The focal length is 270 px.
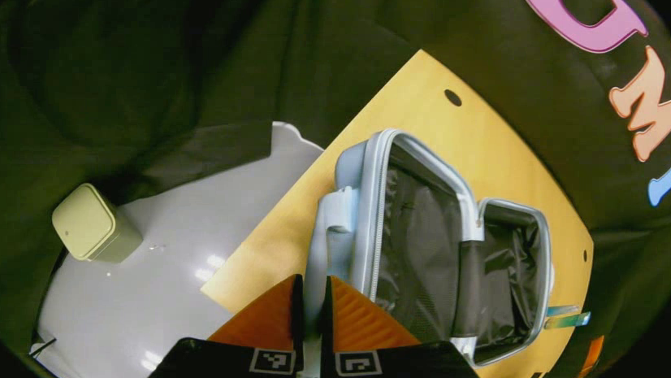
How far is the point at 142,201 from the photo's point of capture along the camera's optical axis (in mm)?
799

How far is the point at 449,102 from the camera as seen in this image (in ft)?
1.769

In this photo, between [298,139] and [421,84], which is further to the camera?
[298,139]

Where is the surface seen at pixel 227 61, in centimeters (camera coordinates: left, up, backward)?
(29.6, 39.9, -59.2)

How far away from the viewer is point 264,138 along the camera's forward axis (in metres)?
0.996

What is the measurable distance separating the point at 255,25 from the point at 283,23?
0.319 feet

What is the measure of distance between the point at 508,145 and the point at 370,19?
0.551m

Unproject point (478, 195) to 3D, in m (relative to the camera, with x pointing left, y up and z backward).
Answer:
(-0.273, -0.017, -0.444)

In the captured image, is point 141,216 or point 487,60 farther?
point 141,216

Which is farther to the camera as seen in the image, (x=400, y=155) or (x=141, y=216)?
(x=141, y=216)

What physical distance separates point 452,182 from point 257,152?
33.95 inches

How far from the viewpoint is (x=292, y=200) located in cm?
30.2

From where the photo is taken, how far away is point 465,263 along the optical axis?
0.981 ft

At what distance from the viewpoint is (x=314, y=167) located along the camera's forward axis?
0.332 metres

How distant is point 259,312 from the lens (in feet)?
0.314

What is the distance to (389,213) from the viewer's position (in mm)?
285

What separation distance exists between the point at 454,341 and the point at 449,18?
744mm

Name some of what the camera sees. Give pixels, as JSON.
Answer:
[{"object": "small pale-green box", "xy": [92, 223]}]
